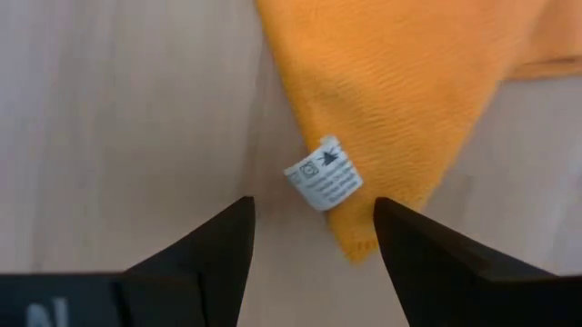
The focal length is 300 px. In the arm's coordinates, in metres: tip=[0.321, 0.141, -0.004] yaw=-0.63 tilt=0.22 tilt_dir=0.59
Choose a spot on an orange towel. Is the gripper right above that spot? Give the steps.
Orange towel: at (395, 64)
Spot straight below the gripper: (318, 214)
Gap right in the image ≈ 0.025 m
Gap up in the image ≈ 0.054 m
Image right, in the arm's axes = (cos(yaw), sin(yaw)) = (cos(-0.63), sin(-0.63)) = (0.808, -0.589)
Image up, in the arm's axes = (-sin(yaw), cos(yaw)) = (0.589, 0.808)
Move = gap right × image right + gap up × image up = 0.025 × (0.808, -0.589) + 0.054 × (0.589, 0.808) = (0.052, 0.029) m
New position = tip + move = (0.321, 0.141) + (0.052, 0.029) = (0.373, 0.170) m
Length of the move = √(0.052² + 0.029²) = 0.060 m
Lined up (within 0.02 m)? 0.060 ≥ 0.02, so no
